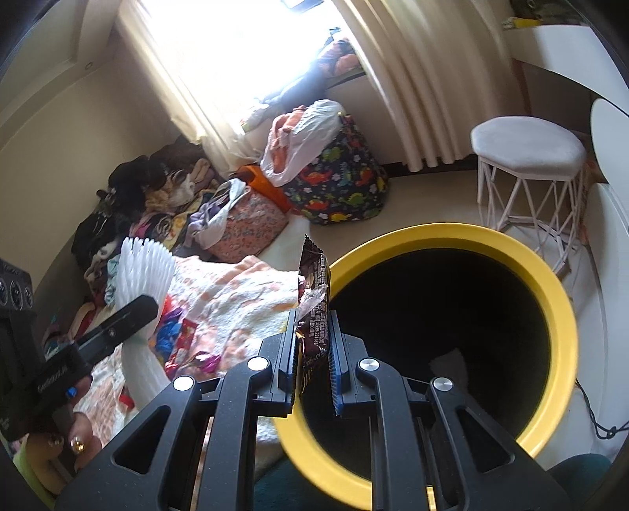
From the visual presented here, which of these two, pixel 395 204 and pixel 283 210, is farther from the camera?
pixel 283 210

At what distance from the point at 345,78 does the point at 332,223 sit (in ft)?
2.66

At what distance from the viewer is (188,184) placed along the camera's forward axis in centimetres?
156.5

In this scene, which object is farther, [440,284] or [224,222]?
[224,222]

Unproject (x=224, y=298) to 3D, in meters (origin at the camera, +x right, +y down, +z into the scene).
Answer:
(-0.143, 0.065, 0.370)

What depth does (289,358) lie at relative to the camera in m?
0.08

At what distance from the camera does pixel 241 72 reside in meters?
1.36

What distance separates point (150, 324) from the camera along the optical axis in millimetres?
135

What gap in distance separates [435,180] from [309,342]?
130.8 cm

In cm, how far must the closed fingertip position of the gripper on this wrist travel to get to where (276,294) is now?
20.9

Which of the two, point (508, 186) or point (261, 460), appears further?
point (508, 186)

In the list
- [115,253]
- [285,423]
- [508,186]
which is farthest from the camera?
[115,253]

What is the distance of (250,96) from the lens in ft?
5.27

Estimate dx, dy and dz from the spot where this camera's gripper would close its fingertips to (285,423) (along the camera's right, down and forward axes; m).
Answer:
(-0.023, 0.097, 0.032)

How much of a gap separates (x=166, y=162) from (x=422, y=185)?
1794 mm

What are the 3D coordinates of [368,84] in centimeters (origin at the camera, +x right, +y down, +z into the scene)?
(27.8, -86.9, 95.5)

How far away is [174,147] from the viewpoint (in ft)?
5.31

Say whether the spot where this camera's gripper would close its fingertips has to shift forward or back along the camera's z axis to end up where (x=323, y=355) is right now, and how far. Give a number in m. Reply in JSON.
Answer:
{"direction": "back", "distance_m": 0.033}

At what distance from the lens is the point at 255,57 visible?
123.1 cm

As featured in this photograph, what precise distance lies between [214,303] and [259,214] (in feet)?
3.82

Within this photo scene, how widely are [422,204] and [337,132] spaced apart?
1.738 feet

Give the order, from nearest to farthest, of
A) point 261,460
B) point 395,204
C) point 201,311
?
point 261,460 → point 201,311 → point 395,204

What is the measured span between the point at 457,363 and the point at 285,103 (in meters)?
1.47

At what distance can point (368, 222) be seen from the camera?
1188mm

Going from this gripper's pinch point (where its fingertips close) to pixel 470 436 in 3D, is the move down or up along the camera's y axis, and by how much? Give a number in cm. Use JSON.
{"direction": "down", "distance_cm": 1.8}

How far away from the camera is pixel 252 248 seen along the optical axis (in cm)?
147.4

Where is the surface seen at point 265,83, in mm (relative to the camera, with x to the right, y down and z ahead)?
(-344, -1283, 1412)
